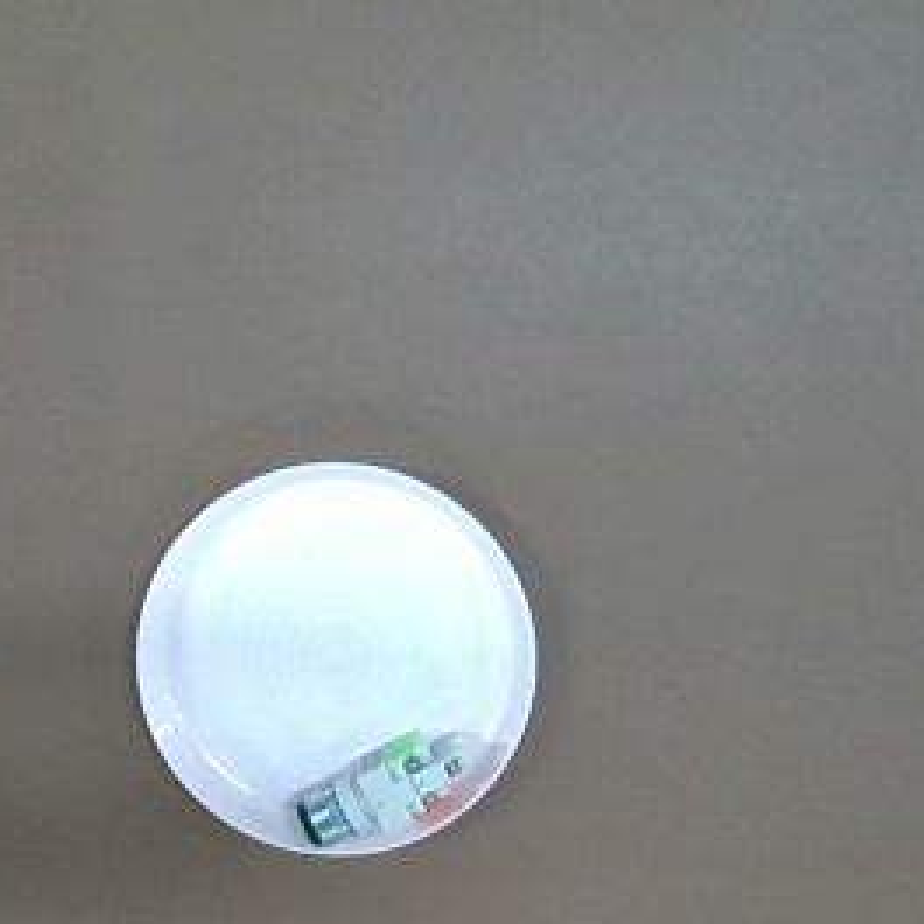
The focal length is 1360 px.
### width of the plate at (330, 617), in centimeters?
18.5 centimeters

